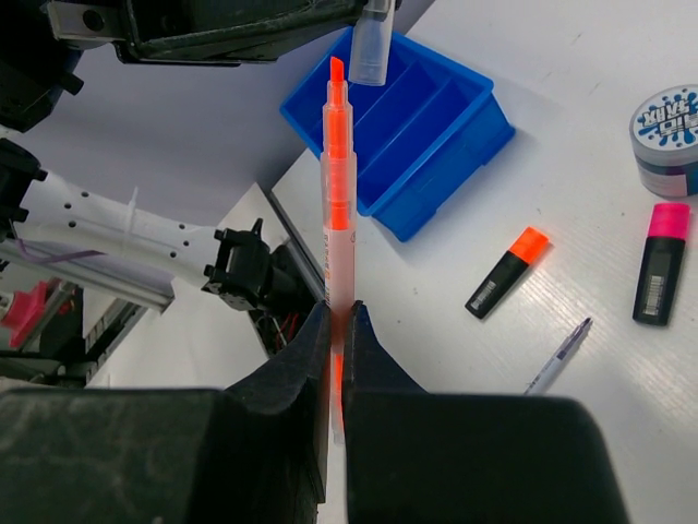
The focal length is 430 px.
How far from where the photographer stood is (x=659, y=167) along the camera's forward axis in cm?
34.4

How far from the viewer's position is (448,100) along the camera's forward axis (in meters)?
0.534

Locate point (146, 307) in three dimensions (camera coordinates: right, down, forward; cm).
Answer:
(-41.5, 9.5, 83.4)

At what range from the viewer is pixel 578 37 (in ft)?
1.656

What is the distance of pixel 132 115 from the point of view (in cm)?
66.2

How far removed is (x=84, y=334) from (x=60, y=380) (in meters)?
1.759

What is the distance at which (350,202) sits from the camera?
123 millimetres

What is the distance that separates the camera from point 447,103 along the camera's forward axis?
0.537m

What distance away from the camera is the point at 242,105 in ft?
2.382

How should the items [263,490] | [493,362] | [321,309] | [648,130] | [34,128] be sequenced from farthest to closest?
[34,128] > [493,362] > [648,130] > [321,309] > [263,490]

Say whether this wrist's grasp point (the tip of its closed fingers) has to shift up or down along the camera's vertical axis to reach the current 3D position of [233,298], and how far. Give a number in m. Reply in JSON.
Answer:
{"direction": "down", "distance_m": 0.030}

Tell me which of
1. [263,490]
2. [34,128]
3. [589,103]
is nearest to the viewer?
[263,490]

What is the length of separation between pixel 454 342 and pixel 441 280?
0.246 ft

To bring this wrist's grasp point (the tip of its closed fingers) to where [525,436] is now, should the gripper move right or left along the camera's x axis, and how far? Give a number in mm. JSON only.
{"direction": "right", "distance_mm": 18}

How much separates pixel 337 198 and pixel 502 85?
20.09 inches

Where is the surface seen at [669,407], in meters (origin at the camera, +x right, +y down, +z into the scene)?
(0.234, 0.112, 0.318)

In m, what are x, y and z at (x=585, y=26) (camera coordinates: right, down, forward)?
(0.270, -0.277, 0.505)

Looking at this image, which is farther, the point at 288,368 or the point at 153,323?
the point at 153,323

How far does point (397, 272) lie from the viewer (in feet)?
1.738

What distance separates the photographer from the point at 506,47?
569 millimetres

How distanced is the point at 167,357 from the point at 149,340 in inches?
3.63

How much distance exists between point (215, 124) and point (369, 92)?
0.269m

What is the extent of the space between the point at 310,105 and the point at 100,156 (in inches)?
13.62

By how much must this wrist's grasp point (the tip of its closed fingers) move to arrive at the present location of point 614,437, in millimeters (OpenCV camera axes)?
(206, 120, 182)

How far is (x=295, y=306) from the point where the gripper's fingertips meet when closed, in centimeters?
45.6

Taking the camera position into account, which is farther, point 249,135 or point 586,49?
point 249,135

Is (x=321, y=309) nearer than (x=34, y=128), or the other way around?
(x=321, y=309)
